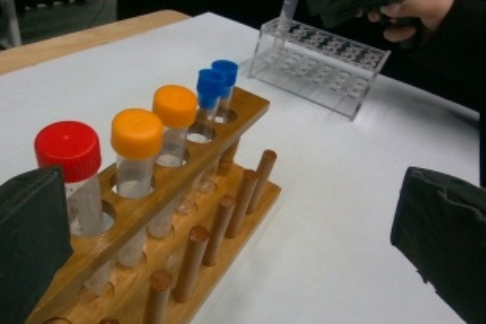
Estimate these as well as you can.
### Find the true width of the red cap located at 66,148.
2.1cm

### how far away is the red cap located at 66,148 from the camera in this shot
11.6cm

